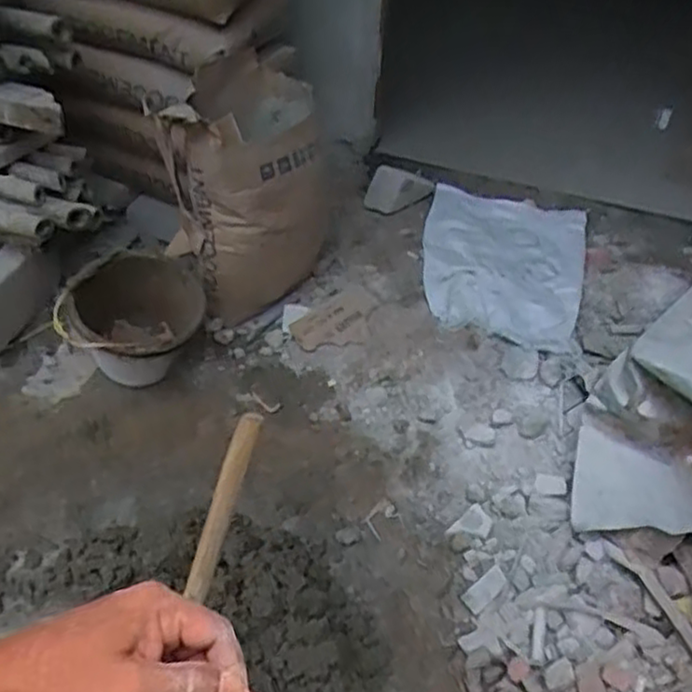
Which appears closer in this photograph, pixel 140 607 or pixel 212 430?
pixel 140 607

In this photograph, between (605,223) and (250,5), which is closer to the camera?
(250,5)

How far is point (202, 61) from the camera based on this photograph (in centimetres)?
160.7

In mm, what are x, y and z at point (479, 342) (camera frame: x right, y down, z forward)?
(308, -8, 1689)

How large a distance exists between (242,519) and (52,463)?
1.359ft

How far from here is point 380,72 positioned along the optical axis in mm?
2262

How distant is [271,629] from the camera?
1281 millimetres

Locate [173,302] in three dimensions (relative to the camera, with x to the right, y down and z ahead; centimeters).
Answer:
(-37.1, -9.3, 157.5)

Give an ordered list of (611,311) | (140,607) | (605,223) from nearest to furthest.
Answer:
(140,607), (611,311), (605,223)

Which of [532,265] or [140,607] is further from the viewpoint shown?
[532,265]

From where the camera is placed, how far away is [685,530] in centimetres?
134.1

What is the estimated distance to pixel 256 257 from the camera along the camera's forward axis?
1625 mm

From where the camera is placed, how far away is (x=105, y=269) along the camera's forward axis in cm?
148.5

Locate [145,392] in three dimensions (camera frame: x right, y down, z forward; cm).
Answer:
(-44.2, 10.2, 161.4)

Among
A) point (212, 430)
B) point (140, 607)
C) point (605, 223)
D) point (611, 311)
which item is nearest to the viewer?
point (140, 607)

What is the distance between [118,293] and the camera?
59.81 inches

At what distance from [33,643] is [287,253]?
4.408ft

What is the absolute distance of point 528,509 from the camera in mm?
1473

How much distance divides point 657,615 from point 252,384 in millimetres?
932

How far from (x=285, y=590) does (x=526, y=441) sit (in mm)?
605

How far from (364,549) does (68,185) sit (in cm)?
105.7

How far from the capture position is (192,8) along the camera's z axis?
64.64 inches

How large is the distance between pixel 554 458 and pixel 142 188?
1156mm
